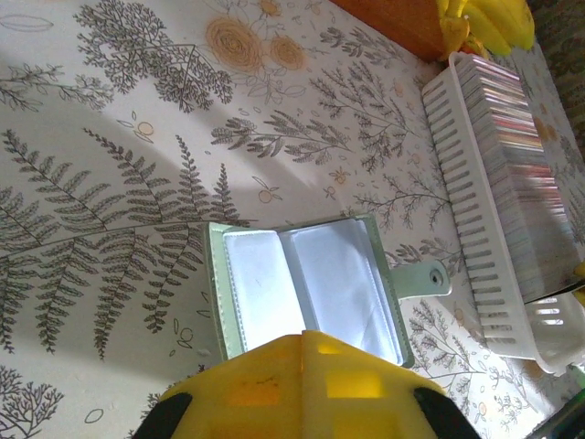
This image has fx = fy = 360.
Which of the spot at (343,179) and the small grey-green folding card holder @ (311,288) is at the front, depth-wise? The small grey-green folding card holder @ (311,288).
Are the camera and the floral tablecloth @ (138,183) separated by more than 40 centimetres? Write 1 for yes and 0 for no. 0
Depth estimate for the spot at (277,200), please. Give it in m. 0.214 metres.
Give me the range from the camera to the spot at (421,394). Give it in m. 0.061 metres.
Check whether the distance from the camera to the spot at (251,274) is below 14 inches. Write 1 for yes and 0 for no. 1
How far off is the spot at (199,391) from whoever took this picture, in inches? 2.5 inches.
